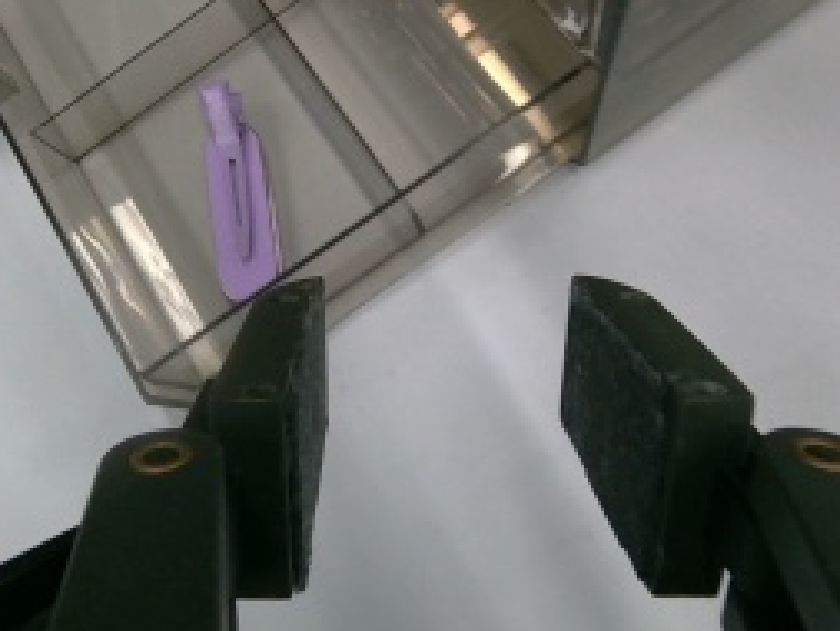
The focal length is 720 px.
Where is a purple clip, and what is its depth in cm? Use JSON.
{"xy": [240, 210], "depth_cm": 17.2}
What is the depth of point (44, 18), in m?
0.199
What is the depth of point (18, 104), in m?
0.185
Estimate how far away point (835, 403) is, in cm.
14.7
